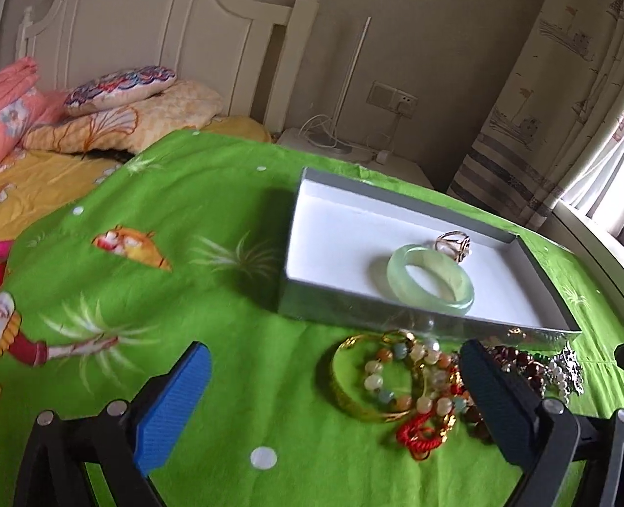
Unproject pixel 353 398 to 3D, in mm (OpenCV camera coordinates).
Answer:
(22, 79, 150)

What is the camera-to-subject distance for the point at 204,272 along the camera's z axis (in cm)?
19.7

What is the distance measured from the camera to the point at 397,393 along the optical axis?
6.25 inches

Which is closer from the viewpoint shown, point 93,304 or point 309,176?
point 93,304

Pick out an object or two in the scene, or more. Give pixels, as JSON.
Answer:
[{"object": "gold bangle", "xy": [361, 387]}, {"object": "bead bracelet", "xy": [405, 377]}]

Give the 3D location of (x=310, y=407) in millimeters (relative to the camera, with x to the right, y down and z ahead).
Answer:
(-2, 80, 142)

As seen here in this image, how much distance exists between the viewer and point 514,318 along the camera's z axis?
0.238 meters

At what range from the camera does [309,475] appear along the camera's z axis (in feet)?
0.370

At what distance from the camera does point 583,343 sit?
0.235 meters

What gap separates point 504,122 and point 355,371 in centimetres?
86.1

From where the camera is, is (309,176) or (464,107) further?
(464,107)

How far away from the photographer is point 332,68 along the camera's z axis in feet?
2.924

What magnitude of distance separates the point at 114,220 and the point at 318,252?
0.174 metres

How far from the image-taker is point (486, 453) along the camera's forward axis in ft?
0.429

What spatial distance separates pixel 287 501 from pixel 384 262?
0.198 meters

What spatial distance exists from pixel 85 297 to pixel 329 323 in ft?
0.525

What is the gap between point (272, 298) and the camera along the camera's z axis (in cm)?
19.4

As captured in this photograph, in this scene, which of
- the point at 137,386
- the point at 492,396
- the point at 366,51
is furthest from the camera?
the point at 366,51
